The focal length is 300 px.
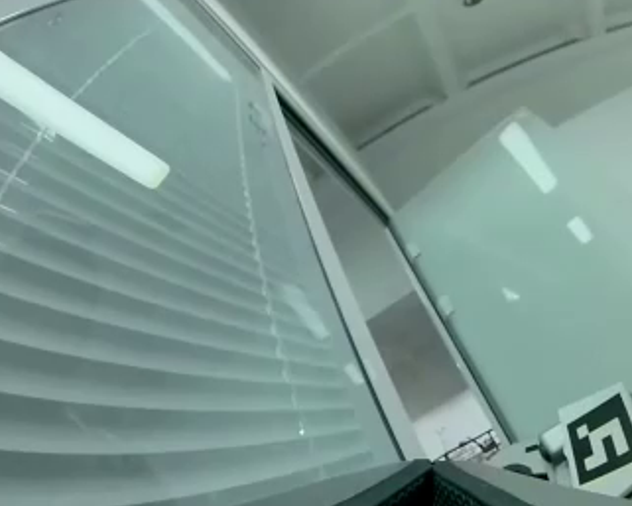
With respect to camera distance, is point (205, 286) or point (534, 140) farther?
point (534, 140)

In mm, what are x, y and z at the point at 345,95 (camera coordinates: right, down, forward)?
(177, -1278, 2387)

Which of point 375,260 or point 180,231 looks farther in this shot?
point 375,260

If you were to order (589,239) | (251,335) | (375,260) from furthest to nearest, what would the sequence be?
(375,260) > (589,239) > (251,335)

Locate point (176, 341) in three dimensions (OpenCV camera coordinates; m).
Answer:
(-0.091, 0.052, 0.188)

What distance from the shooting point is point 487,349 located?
1.018 m

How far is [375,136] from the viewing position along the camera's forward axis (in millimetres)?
2715

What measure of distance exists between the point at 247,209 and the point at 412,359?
5.558 ft

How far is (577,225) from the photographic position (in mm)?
888

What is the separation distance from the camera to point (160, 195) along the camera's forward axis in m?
0.267

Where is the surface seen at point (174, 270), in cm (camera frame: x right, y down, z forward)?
(-10.5, 1.0, 22.6)

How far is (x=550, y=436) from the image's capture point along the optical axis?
5.80 inches

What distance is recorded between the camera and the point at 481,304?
1099mm

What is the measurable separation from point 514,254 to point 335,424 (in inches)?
45.73

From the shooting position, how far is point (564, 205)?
0.953m

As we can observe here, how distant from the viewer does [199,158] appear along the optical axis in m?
0.356

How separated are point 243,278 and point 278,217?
14.7cm

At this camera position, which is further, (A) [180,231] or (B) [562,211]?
(B) [562,211]

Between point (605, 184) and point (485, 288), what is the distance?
69.6 cm

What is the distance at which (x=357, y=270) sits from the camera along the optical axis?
6.267 feet

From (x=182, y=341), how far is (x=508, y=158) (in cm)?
149.6

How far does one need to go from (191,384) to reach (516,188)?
1.404 metres

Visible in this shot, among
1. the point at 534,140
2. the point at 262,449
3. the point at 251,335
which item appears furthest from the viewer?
the point at 534,140
